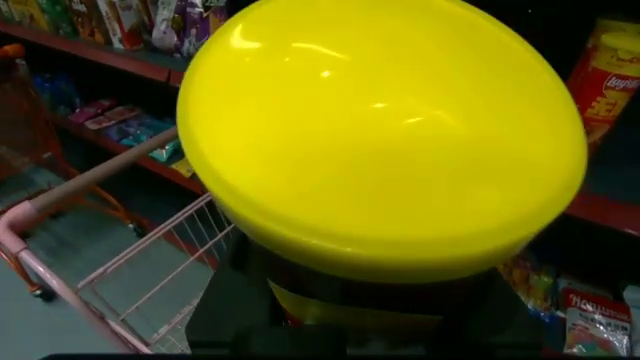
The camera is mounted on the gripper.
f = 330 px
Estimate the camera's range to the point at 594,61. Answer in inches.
18.5 in
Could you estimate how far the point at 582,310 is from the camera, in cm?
75.7 cm
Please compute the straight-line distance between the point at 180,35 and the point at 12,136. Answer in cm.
97.5 cm
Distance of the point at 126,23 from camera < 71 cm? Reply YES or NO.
NO
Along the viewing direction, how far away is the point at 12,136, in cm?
129.4 cm
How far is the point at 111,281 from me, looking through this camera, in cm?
137.8 cm
